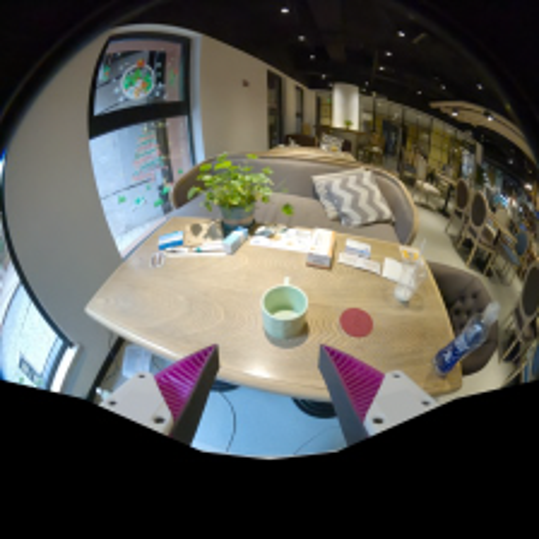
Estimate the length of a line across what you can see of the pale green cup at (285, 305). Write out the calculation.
Physical size: about 13.0 cm
Edge pixels: (285, 280), (285, 338)
Apparent size = 338 - 280 = 58 px
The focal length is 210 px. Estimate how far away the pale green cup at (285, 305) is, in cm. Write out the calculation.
Distance from the camera = focal length * physical size / apparent size = 210 * 13.0 / 58 = 47.1 cm
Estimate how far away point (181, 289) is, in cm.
57.1
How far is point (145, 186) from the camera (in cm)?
133.7
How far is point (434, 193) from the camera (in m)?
2.842
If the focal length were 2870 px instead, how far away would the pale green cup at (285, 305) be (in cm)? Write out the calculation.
Distance from the camera = focal length * physical size / apparent size = 2870 * 13.0 / 58 = 643.3 cm
